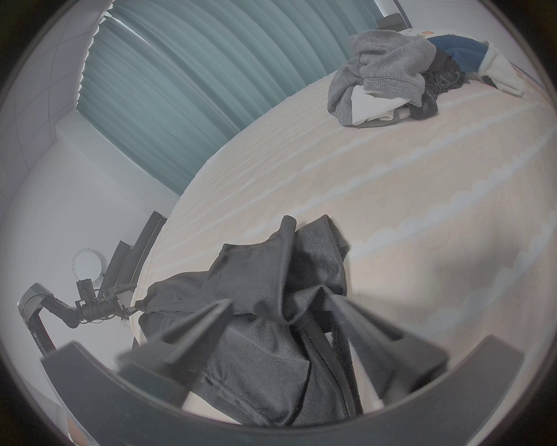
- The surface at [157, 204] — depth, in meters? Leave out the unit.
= 1.931
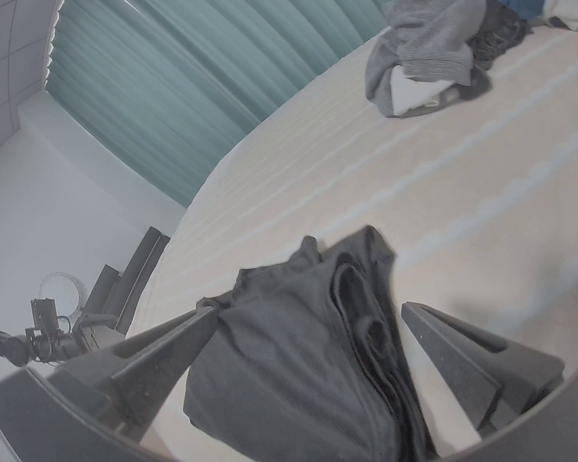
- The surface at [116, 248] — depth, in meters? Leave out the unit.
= 2.036
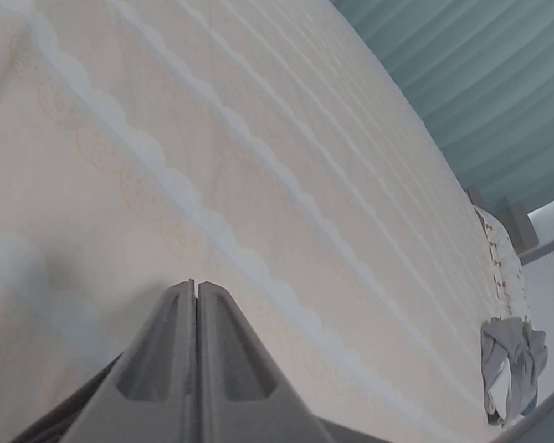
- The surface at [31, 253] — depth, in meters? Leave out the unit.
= 0.079
